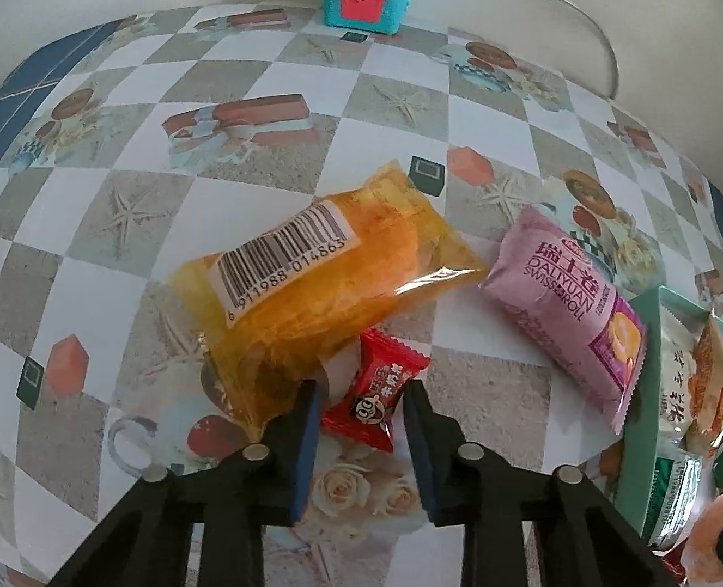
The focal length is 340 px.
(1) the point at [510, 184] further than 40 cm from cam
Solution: no
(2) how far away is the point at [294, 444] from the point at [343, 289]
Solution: ~4.8 cm
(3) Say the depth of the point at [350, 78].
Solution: ~20.4 cm
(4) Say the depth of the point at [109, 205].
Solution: ~14.7 cm
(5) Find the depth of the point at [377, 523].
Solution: ~11.3 cm
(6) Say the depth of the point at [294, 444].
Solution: ~8.2 cm
